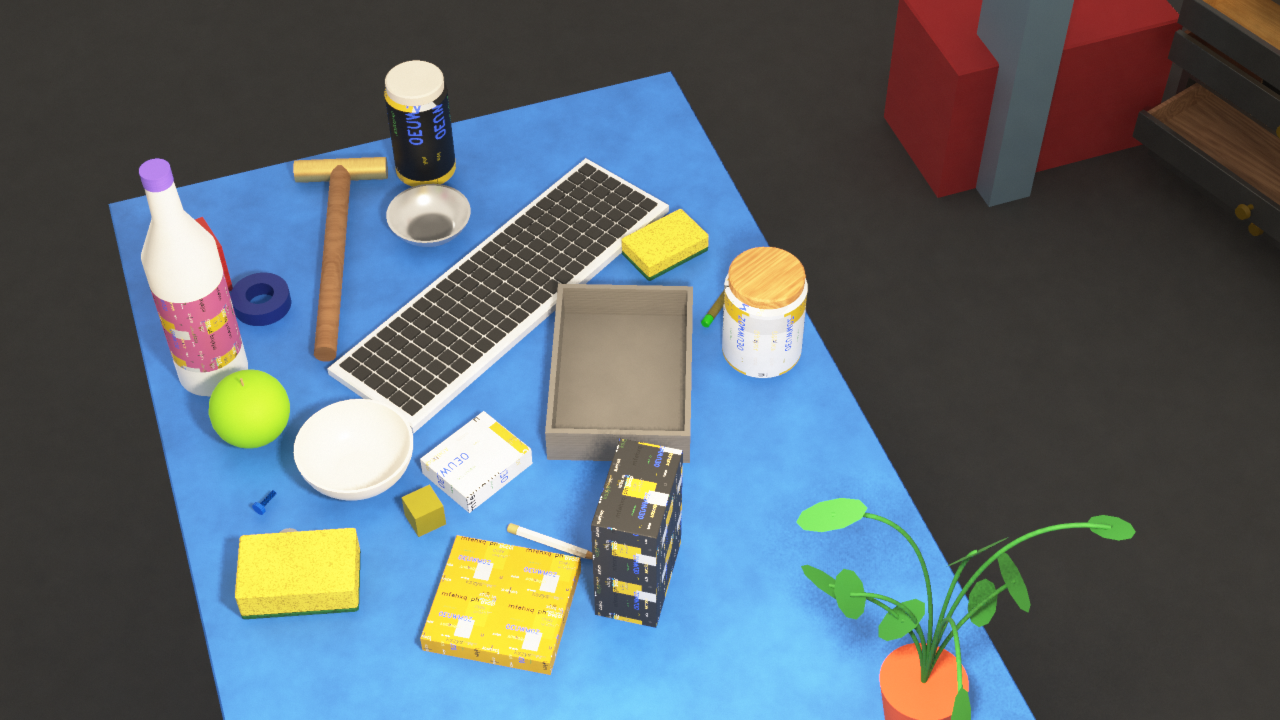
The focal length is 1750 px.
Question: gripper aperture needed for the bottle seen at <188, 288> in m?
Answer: 0.07 metres

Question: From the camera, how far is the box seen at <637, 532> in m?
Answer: 1.60 metres

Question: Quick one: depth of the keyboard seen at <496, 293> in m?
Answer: 1.98 metres

